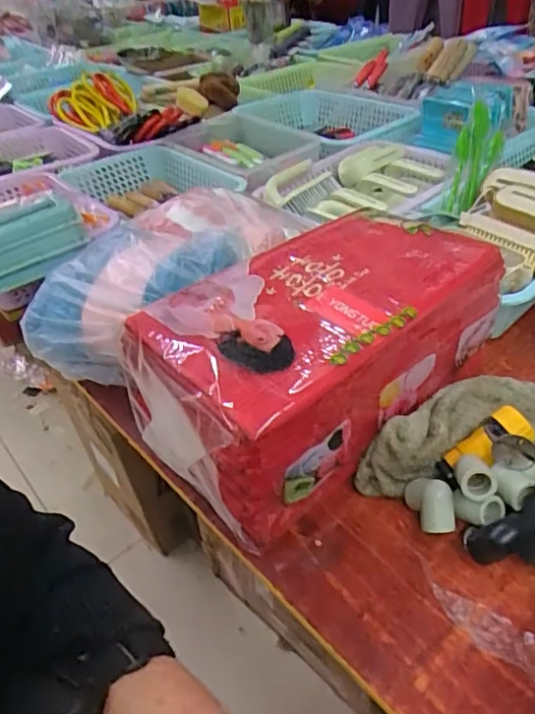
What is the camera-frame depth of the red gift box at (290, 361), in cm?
51.7
